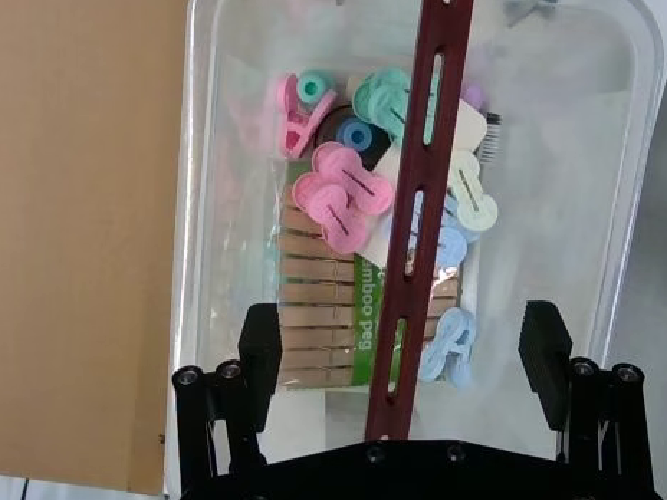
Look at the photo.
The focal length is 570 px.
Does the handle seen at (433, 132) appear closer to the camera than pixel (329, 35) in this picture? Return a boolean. True
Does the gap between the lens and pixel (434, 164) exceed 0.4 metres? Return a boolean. False
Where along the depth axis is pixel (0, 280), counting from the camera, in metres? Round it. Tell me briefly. The z-distance from the camera to pixel (0, 280) is 0.43 metres.
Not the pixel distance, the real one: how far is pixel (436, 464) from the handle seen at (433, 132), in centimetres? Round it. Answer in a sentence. The vector from pixel (436, 464) to the handle seen at (433, 132) has a length of 13 centimetres.
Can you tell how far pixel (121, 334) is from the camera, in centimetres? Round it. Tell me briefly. Looking through the camera, pixel (121, 334) is about 44 centimetres away.
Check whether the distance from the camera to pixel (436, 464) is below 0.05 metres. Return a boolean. False
